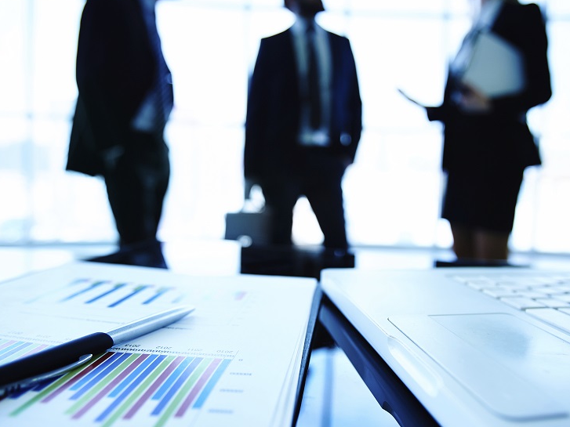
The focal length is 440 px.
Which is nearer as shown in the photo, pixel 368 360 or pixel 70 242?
pixel 368 360

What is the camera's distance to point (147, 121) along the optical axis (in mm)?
1894

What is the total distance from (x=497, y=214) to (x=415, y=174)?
260 centimetres

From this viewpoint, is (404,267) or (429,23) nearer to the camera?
(404,267)

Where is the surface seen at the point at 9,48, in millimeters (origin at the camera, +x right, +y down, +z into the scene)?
(-2069, -1236, 3392)

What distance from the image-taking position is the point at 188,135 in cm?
388

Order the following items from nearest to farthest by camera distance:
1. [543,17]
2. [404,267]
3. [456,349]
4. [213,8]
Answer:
[456,349]
[404,267]
[543,17]
[213,8]

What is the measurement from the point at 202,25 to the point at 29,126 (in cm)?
154

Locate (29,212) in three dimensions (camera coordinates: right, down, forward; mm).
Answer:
(-1989, -5, 3515)

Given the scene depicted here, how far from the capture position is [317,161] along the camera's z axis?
6.22ft

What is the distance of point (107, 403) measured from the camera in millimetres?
213

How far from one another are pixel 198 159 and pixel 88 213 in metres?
1.06

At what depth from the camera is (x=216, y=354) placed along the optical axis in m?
0.27

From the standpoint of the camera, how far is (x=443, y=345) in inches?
10.0

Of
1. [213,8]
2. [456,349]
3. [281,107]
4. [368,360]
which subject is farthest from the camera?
[213,8]

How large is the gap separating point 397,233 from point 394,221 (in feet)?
0.48

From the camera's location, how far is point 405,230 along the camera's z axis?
3887mm

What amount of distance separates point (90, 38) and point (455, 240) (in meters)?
1.60

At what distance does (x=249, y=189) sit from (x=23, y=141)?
96.4 inches

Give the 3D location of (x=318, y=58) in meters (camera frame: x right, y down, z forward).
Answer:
(0.16, -0.73, 2.07)

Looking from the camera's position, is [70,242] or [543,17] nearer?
[543,17]

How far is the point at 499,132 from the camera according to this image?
138cm

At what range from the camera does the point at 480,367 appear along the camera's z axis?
0.73 ft
